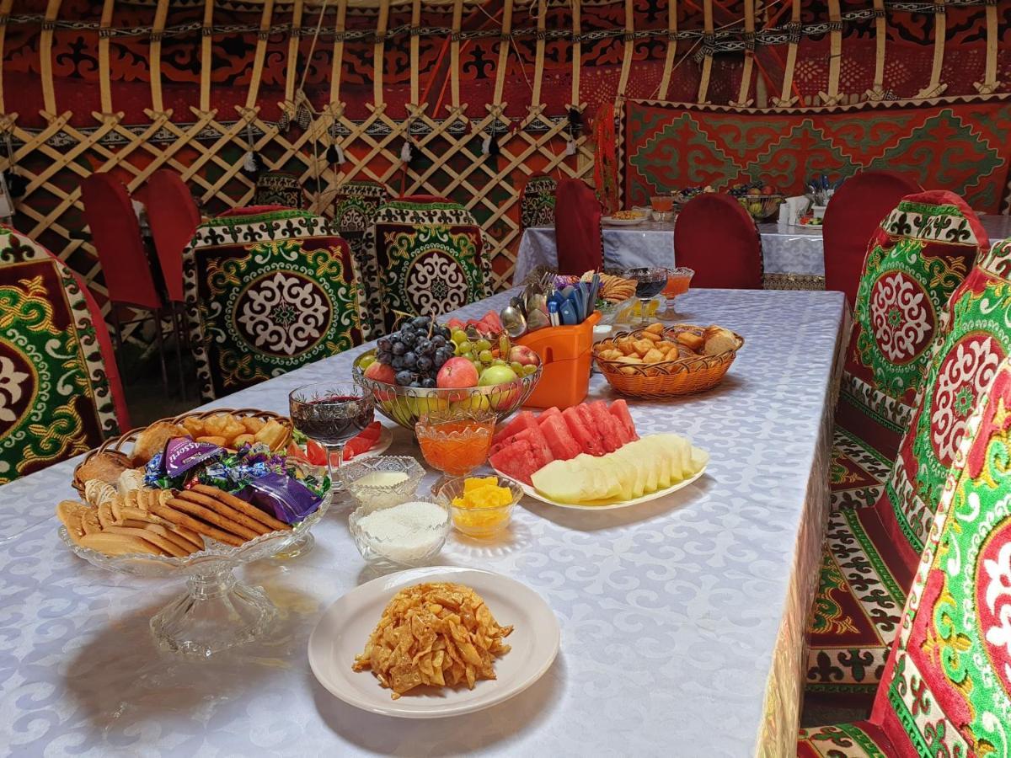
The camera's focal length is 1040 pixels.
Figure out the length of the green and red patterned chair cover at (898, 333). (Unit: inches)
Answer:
20.7in.
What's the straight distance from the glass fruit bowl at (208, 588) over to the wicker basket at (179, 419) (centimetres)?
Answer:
34.8cm.
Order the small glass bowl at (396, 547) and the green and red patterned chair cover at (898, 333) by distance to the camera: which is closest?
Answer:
The small glass bowl.
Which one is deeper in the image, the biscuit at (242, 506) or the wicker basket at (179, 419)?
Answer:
The wicker basket.
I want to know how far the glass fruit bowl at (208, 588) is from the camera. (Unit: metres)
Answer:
0.912m.
